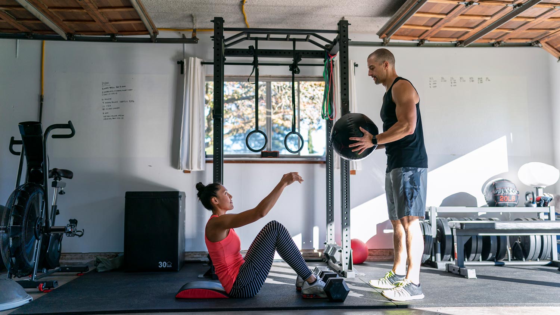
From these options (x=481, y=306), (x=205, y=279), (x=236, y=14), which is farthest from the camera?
(x=236, y=14)

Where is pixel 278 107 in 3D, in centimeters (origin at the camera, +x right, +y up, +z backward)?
(-2, 62, -492)

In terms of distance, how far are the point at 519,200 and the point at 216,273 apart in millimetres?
4025

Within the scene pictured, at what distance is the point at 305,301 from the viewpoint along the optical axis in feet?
9.05

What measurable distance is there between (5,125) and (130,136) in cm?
142

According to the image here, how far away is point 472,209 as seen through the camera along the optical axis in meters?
4.31

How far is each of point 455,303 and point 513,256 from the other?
2323 mm

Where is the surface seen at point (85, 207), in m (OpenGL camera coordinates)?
(-2.23, -0.58, -4.58)

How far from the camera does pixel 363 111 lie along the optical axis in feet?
16.0

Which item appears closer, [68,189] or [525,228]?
[525,228]

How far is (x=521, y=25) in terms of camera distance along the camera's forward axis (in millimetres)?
4344

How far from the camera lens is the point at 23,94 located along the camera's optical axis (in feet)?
15.2

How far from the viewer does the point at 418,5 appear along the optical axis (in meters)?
3.75

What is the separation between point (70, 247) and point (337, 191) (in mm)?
3128

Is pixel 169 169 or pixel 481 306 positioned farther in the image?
pixel 169 169

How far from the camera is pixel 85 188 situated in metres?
4.60

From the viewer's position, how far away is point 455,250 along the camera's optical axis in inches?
172

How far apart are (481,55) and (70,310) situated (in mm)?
5140

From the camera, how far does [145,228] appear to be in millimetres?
4105

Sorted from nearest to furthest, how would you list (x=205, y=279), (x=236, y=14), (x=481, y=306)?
(x=481, y=306) < (x=205, y=279) < (x=236, y=14)

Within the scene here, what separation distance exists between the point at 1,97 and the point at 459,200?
5536 millimetres

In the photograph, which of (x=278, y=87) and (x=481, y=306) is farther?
(x=278, y=87)

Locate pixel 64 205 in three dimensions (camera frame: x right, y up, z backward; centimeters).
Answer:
(-247, -55, -457)
